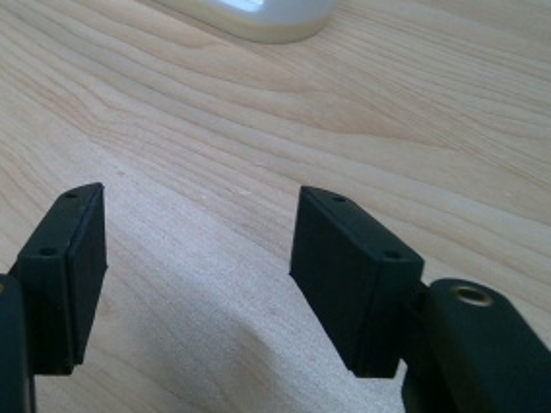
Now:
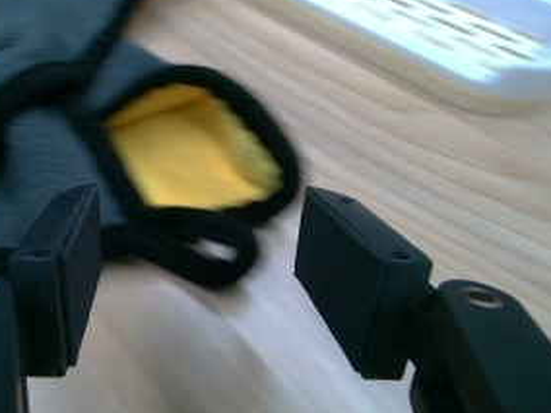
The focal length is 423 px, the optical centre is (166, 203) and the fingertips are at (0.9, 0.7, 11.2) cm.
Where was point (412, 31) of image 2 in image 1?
out of view
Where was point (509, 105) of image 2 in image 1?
[283, 31]
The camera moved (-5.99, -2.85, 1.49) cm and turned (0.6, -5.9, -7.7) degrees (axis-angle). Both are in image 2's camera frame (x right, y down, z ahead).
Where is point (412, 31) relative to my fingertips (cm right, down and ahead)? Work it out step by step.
In image 1: out of view, so can't triangulate
Depth by eye ≈ 19.8 cm
Right of the camera = (x - centre x) × depth / focal length = (412 - 166) × 19.8 / 423 = 11.5 cm
Down from the camera = (y - centre y) × depth / focal length = (31 - 203) × 19.8 / 423 = -8.1 cm
Offset = (right, down, depth) - fingertips = (11.5, -8.1, 19.8) - (0.9, 0.7, 11.2) = (10.6, -8.8, 8.6) cm
Between the fingers? no
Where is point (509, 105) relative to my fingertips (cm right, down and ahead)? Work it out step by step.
In image 1: (283, 31)
Lens distortion: small
With the camera's turn undone = (283, 31) rotated by (-0.6, 5.9, 7.7) degrees = (354, 51)
Parallax in x = 354 - 509 = -155 px
Pixels from centre = 354 - 166 = 188 px
Depth = (focal length × move right - pixels from centre × move ahead) / parallax = (423 × (-5.99) - 188 × 1.49) / (-155) = (-2533.77 - 280.12) / (-155) = -2813.89 / (-155) = 18.2 cm
Right of the camera = (x - centre x) × depth / focal length = (509 - 166) × 18.2 / 423 = 14.8 cm
Down from the camera = (y - centre y) × depth / focal length = (105 - 203) × 18.2 / 423 = -4.2 cm
Offset = (right, down, depth) - fingertips = (14.8, -4.2, 18.2) - (0.9, 0.7, 11.2) = (13.9, -4.9, 7.0) cm
Between the fingers? no
